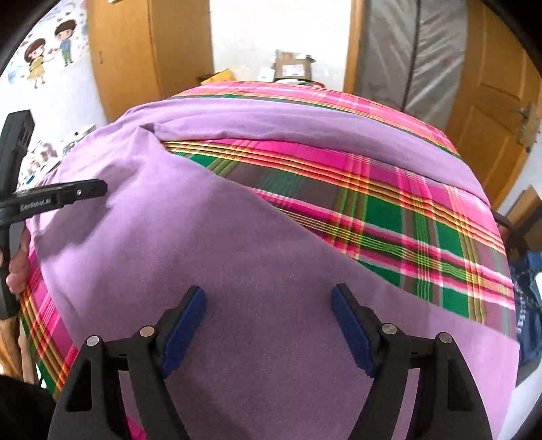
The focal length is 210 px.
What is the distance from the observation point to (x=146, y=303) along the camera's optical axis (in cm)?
10.6

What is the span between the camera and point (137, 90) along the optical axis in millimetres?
812

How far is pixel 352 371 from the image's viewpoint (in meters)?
0.08

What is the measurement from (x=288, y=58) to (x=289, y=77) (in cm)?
12.9

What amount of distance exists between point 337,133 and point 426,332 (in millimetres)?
239

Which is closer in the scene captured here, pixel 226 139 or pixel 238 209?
pixel 238 209

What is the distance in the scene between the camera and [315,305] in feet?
0.35

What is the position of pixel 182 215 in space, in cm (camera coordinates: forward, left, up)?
(14.9, 6.7, 1.3)

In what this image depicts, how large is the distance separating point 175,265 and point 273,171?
12.5cm

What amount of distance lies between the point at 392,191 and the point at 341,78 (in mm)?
1212

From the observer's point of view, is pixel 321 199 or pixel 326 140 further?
pixel 326 140

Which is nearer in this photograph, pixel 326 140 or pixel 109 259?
pixel 109 259

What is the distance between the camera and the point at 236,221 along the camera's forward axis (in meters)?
0.14

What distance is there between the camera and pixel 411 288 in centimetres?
11.8

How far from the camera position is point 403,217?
0.520 ft

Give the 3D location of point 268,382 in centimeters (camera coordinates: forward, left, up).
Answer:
(8.1, 0.1, -7.1)

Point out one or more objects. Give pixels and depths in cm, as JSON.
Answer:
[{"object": "garment", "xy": [210, 243], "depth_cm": 13.3}]

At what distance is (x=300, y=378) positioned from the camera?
0.272ft
